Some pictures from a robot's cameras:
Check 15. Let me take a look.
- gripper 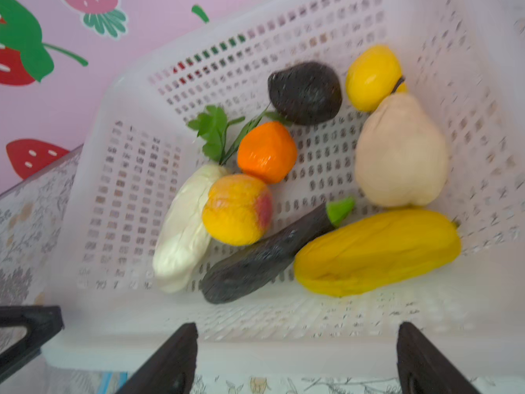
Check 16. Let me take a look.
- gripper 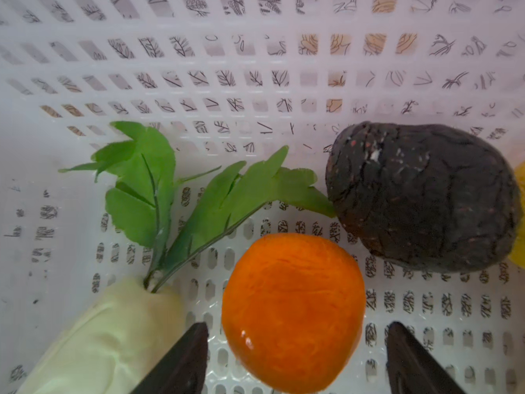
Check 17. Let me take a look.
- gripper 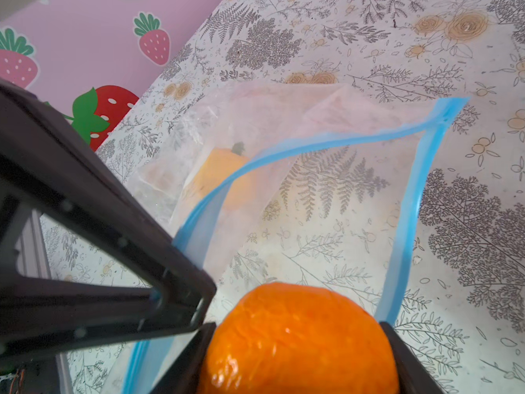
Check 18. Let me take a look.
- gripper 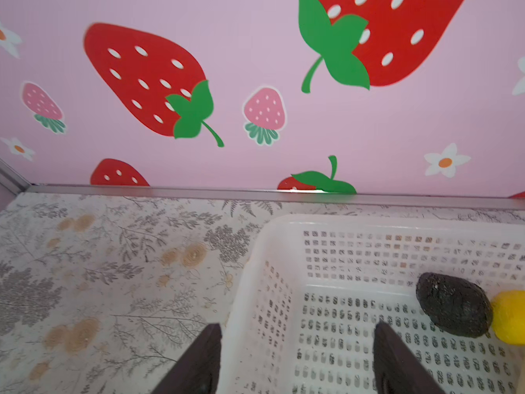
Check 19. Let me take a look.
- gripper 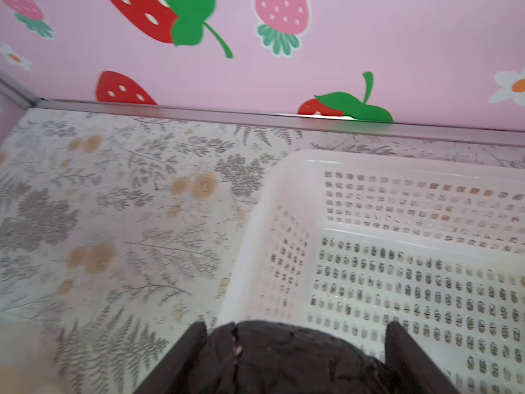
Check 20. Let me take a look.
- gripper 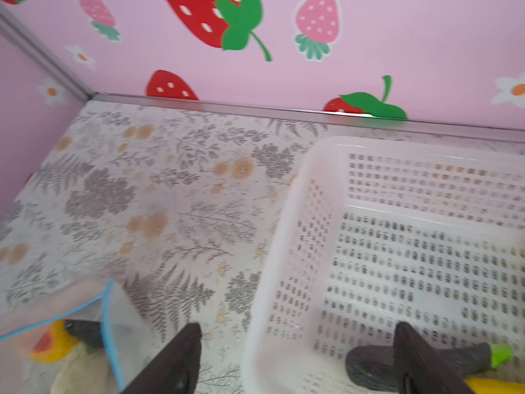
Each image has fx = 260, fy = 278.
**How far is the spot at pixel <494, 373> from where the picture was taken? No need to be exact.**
I'd estimate 245 millimeters.

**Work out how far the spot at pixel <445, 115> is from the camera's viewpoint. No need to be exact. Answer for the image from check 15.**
I'd say 179 millimeters.

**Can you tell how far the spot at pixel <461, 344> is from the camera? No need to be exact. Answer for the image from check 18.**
Its depth is about 274 millimeters.

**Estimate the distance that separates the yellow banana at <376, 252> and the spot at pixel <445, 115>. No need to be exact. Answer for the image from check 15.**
Roughly 109 millimeters in a straight line.

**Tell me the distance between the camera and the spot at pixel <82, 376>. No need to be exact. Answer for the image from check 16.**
Looks like 113 millimeters.

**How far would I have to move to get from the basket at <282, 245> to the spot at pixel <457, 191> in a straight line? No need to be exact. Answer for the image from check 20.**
Somewhere around 211 millimeters.

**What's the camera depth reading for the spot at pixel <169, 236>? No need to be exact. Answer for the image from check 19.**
Its depth is about 389 millimeters.

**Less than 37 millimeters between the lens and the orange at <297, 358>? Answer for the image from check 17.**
no

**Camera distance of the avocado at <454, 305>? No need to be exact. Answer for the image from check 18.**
Looks like 247 millimeters.

